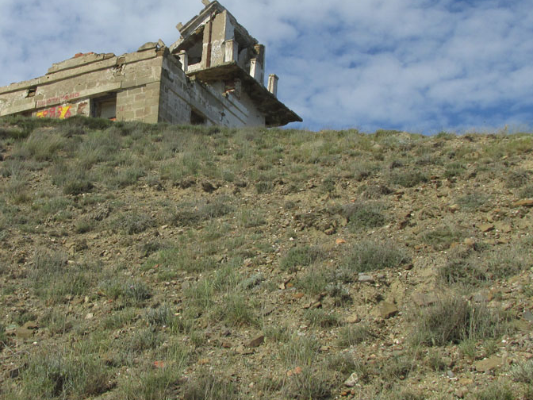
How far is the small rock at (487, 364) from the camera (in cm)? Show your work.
Endpoints: (475, 368), (504, 360)
Actual size ≈ 29.7 cm
Apparent size = √((504 - 475)² + (368 - 360)²) = 30 px
Focal length ≈ 620 px
Depth = focal length · actual size / apparent size = 620 · 29.7 / 30 = 613.8 cm
